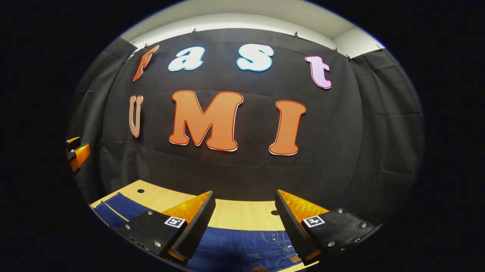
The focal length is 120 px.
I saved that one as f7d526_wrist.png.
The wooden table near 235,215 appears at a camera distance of 53 centimeters.
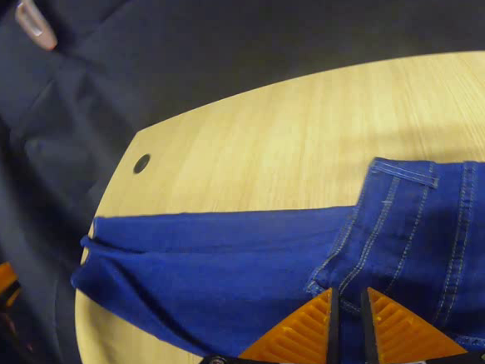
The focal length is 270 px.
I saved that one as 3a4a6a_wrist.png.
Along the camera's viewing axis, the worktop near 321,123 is 35 centimeters out.
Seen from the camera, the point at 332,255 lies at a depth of 22 centimeters.
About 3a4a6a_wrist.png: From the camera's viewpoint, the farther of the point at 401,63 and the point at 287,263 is the point at 401,63.
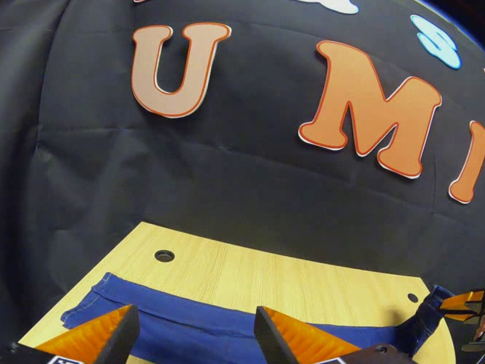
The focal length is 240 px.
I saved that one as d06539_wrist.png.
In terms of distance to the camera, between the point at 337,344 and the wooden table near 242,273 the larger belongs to the wooden table near 242,273.
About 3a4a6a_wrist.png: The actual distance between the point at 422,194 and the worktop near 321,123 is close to 19 centimeters.
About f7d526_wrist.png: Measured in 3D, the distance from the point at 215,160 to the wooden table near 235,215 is 36 centimeters.
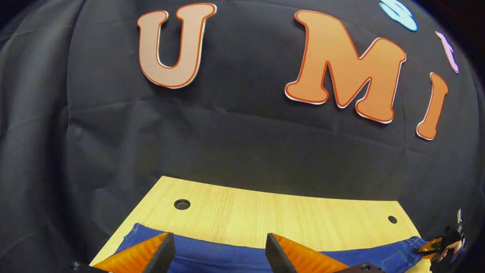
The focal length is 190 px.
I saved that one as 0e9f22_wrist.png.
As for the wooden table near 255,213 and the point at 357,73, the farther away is the wooden table near 255,213.
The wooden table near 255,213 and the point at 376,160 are 44 centimeters apart.
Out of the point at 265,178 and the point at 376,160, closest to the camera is the point at 376,160.
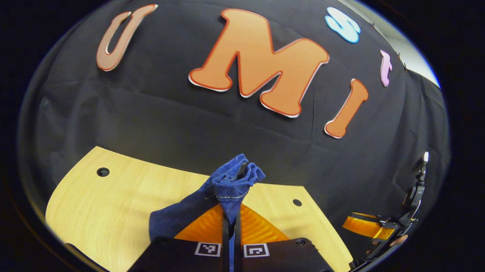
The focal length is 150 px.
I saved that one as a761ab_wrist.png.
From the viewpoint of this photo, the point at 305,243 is 5 centimeters away.
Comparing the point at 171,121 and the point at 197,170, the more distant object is the point at 197,170.
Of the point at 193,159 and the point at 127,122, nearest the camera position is the point at 127,122.
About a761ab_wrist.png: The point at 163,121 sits 39 centimeters from the camera.
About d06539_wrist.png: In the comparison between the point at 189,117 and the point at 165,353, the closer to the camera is the point at 165,353.
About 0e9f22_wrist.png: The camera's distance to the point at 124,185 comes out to 60 centimeters.
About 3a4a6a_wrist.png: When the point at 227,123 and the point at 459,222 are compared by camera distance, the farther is the point at 227,123.
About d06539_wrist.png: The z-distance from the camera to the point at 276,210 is 63 centimeters.
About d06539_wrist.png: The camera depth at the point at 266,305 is 49 centimeters.
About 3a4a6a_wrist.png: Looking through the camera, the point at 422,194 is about 20 centimeters away.
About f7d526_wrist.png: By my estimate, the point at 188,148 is 57 centimeters from the camera.
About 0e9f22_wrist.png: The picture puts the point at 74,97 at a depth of 42 centimeters.
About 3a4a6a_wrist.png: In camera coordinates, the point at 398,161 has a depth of 24 centimeters.
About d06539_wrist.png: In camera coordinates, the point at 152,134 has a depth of 56 centimeters.
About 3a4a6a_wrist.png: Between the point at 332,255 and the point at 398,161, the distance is 13 centimeters.
